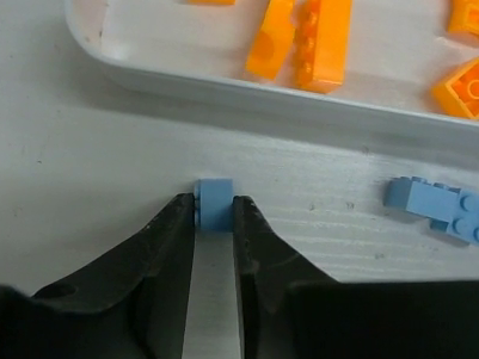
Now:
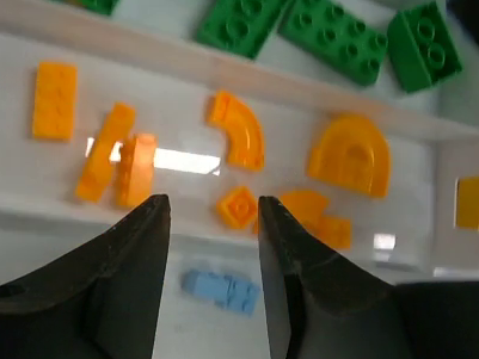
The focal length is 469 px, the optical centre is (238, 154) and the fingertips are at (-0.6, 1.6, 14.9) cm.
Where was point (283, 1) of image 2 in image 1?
out of view
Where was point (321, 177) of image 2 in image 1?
out of view
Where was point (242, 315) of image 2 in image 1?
[473, 244]
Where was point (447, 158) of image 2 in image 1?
out of view
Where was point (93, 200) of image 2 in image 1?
[269, 78]
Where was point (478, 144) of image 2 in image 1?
out of view
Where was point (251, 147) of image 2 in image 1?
out of view
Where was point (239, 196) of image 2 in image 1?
[470, 74]
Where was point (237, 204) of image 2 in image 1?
[467, 85]
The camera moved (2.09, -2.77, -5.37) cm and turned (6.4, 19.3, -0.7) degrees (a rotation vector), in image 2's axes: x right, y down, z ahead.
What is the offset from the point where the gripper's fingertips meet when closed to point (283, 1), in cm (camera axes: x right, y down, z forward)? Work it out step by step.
Match in image 1: out of view, so can't triangulate
Estimated depth ≈ 24.7 cm
Right of the camera = (x - centre x) × depth / focal length = (283 - 238) × 24.7 / 469 = 2.4 cm
Down from the camera = (y - centre y) × depth / focal length = (1 - 154) × 24.7 / 469 = -8.1 cm
From the fingertips = (right, down, depth) - fingertips = (2.4, -8.1, 24.7) - (-0.6, 1.6, 14.9) = (3.0, -9.7, 9.8) cm
Between the fingers? no
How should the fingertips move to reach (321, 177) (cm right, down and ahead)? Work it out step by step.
Match in image 1: out of view, so can't triangulate
Estimated depth ≈ 24.8 cm
Right of the camera = (x - centre x) × depth / focal length = (321 - 238) × 24.8 / 469 = 4.4 cm
Down from the camera = (y - centre y) × depth / focal length = (177 - 154) × 24.8 / 469 = 1.2 cm
From the fingertips = (right, down, depth) - fingertips = (4.4, 1.2, 24.8) - (-0.6, 1.6, 14.9) = (5.0, -0.4, 9.9) cm
Between the fingers? no
